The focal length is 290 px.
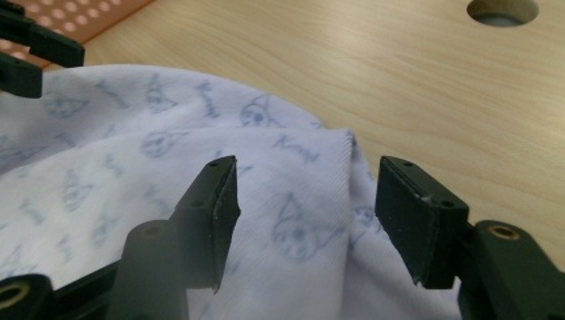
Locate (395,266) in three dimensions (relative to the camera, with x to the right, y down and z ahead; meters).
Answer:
(0.048, 0.045, 0.123)

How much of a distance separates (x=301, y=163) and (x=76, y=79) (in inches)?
7.57

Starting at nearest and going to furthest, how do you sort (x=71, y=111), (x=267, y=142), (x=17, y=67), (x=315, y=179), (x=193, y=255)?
(x=193, y=255)
(x=315, y=179)
(x=267, y=142)
(x=17, y=67)
(x=71, y=111)

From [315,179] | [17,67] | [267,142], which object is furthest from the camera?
[17,67]

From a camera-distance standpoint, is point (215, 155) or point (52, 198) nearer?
point (215, 155)

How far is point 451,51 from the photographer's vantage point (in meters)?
0.222

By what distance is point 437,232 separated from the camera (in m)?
0.069

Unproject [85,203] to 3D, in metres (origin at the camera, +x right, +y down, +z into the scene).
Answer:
(-0.119, 0.026, 0.174)

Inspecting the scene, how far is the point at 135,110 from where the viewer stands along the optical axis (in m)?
0.226

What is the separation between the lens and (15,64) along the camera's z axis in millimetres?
185

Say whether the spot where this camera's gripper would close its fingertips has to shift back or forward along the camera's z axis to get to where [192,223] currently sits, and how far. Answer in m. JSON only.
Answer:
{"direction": "back", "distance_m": 0.044}

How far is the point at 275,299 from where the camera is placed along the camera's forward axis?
109 mm

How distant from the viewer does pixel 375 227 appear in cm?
13.2

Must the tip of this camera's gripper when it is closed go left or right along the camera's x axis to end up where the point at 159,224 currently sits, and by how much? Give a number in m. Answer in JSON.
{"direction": "left", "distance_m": 0.037}

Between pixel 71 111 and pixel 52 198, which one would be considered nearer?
pixel 52 198

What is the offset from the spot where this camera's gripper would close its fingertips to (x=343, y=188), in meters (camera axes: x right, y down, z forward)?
(0.019, 0.007, 0.018)

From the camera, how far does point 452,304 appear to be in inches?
4.17

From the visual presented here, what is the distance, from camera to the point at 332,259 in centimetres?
11.9

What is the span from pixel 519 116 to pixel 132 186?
0.239 m

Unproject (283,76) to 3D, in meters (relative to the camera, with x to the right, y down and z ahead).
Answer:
(0.001, -0.069, 0.241)

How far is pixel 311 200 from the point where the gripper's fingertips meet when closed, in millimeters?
19

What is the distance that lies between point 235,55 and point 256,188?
176 mm

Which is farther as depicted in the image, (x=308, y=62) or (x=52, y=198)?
(x=308, y=62)

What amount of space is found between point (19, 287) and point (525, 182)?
0.210 m

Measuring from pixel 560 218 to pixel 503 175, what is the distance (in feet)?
0.101

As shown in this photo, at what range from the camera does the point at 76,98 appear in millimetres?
220

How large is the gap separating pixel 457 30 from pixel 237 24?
7.99 inches
